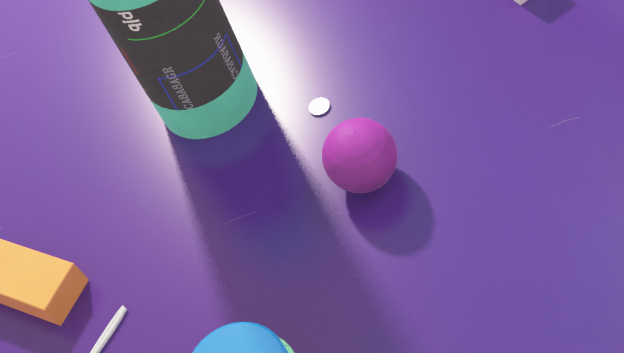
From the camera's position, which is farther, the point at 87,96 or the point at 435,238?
the point at 87,96

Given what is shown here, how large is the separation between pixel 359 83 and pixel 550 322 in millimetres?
264

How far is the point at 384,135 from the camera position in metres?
0.678

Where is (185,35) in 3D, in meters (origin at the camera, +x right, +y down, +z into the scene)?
(-0.094, -0.105, 0.690)

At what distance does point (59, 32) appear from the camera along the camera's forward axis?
90.7cm

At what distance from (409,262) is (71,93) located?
14.67 inches

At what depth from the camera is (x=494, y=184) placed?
68.5 cm

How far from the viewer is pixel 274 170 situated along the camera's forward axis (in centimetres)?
74.3

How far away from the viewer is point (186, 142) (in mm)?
784

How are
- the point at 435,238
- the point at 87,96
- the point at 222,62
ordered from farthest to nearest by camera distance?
the point at 87,96 → the point at 222,62 → the point at 435,238

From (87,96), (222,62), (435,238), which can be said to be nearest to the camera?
(435,238)

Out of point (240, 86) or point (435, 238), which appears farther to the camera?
point (240, 86)

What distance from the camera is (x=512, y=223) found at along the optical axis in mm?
662

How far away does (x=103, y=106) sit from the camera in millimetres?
833

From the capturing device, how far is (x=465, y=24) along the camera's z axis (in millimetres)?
781

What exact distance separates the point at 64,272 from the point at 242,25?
28.4 cm

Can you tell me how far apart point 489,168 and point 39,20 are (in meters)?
0.489

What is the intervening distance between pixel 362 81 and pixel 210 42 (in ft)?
0.449

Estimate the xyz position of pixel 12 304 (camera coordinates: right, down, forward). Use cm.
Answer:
(-23.2, 9.9, 71.8)

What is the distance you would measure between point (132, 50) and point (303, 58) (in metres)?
0.166

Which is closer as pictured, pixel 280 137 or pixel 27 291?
pixel 27 291

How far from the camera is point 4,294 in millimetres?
705

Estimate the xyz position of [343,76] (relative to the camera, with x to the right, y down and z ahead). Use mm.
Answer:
(27, -84, 781)
